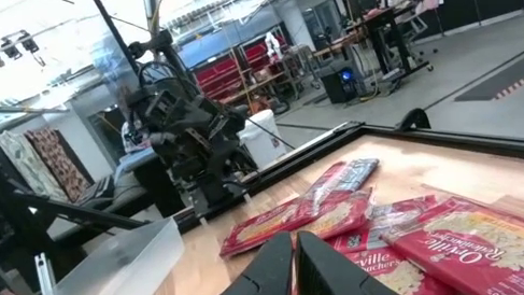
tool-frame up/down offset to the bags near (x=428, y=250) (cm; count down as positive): 12.2
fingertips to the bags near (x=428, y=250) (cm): 28.0
